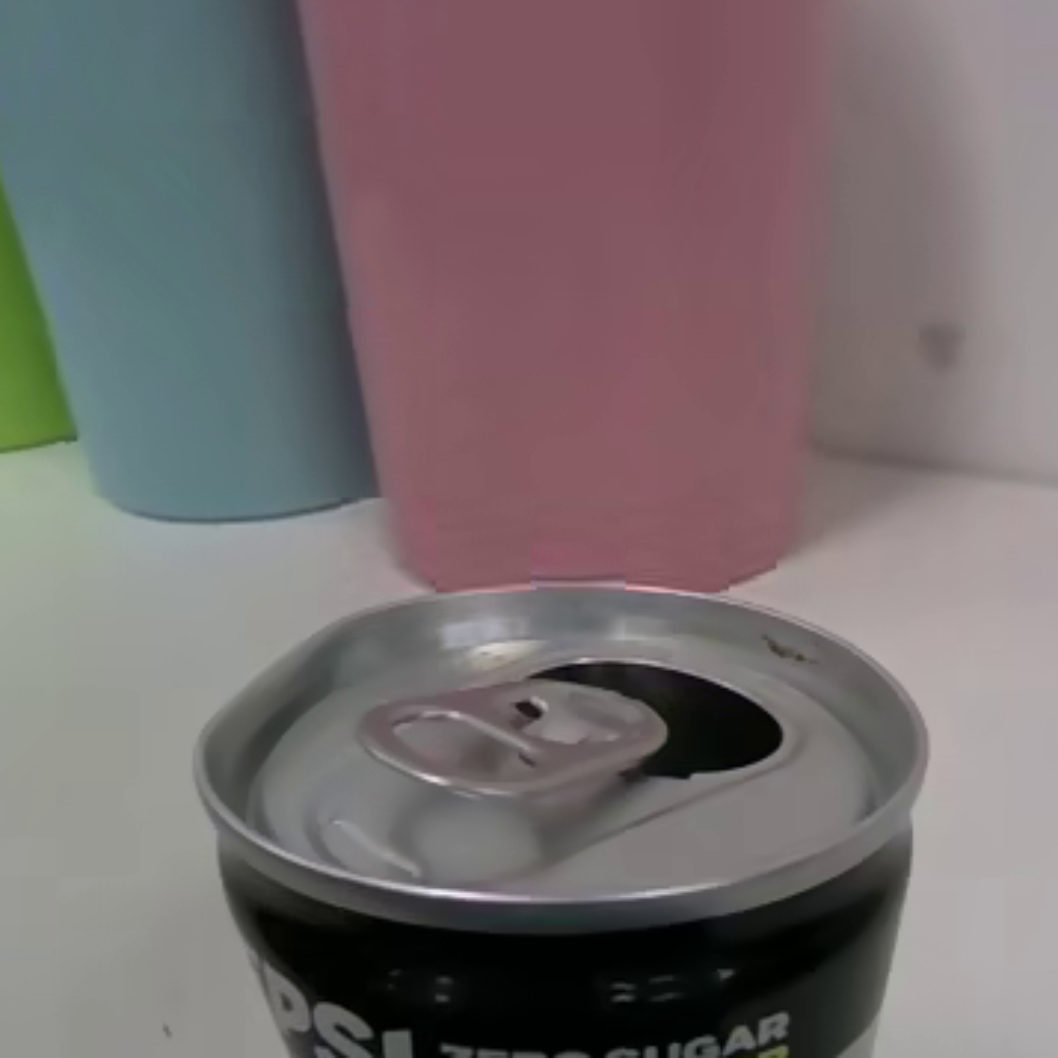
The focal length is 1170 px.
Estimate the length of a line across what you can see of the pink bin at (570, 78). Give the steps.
Physical size ≈ 14.1 cm
Edges: (327, 164), (819, 164)
Size in the image = 819 − 327 = 492 px
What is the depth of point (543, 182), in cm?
30.2
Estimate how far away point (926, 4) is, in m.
0.386
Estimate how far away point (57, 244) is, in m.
0.404
